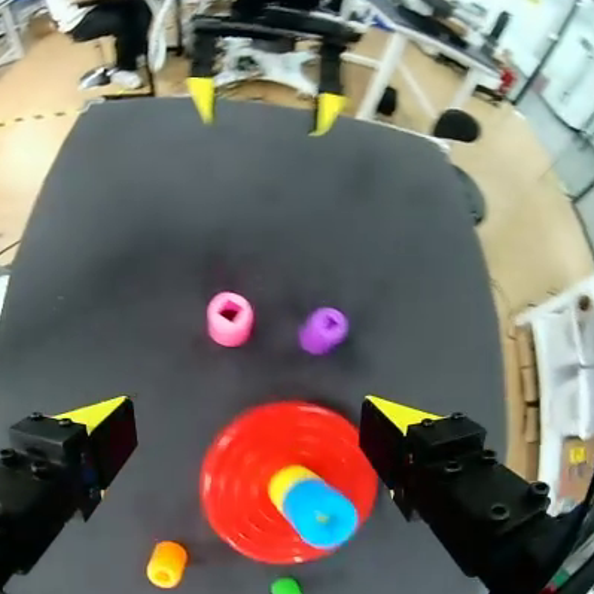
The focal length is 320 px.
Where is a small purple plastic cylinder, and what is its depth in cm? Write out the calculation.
Position in the image: (325, 331)
Endpoints: (309, 317), (336, 344)
Span in the image = √((336 − 309)² + (344 − 317)²) = 38 px
Physical span ≈ 3.6 cm
Distance from the camera = focal length × physical span ÷ span in the image = 320 × 3.6 ÷ 38 = 30.3 cm
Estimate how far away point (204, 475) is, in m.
0.251
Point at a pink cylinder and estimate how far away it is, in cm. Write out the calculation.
Position in the image: (228, 310)
Endpoints: (207, 319), (252, 319)
Span in the image = 252 − 207 = 45 px
Physical span ≈ 3.9 cm
Distance from the camera = focal length × physical span ÷ span in the image = 320 × 3.9 ÷ 45 = 27.7 cm
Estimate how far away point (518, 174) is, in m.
1.617
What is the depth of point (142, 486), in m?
0.252
